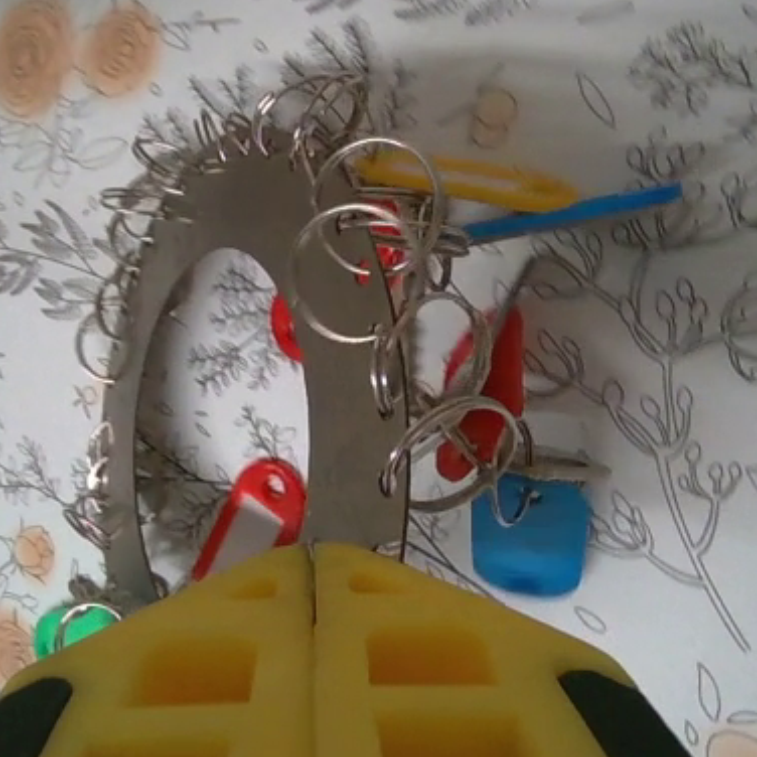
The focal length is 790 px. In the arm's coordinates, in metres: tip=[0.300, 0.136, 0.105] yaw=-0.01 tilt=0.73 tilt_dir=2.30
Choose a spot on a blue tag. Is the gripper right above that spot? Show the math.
Blue tag: pixel (534, 556)
Spot straight below the gripper: (405, 533)
Offset right in the image ≈ 0.005 m
Offset up in the image ≈ -0.016 m
Image right, in the arm's axes = (cos(yaw), sin(yaw)) = (cos(-0.01), sin(-0.01)) = (1.000, -0.010)
Image up, in the arm's axes = (-sin(yaw), cos(yaw)) = (0.010, 1.000)
Move = offset right × image right + offset up × image up = 0.005 × (1.000, -0.010) + (-0.016) × (0.010, 1.000) = (0.005, -0.016) m
Target = tip + move = (0.300, 0.136) + (0.005, -0.016) = (0.305, 0.120) m
Distance to move = √(0.005² + (-0.016)²) = 0.017 m
Lined up (within 0.02 m)? 0.017 < 0.02, so yes
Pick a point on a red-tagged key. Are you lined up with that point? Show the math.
Red-tagged key: pixel (262, 514)
Spot straight below the gripper: (405, 533)
Offset right in the image ≈ -0.068 m
Offset up in the image ≈ -0.016 m, after correcting for the viewing angle (in raw pixels, the point is above the landing spot)
Image right, in the arm's axes = (cos(yaw), sin(yaw)) = (cos(-0.01), sin(-0.01)) = (1.000, -0.010)
Image up, in the arm's axes = (-sin(yaw), cos(yaw)) = (0.010, 1.000)
Move = offset right × image right + offset up × image up = -0.068 × (1.000, -0.010) + (-0.016) × (0.010, 1.000) = (-0.068, -0.015) m
Target = tip + move = (0.300, 0.136) + (-0.068, -0.015) = (0.232, 0.121) m
Distance to move = √((-0.068)² + (-0.015)²) = 0.070 m
Lined up (within 0.02 m)? 0.070 ≥ 0.02, so no
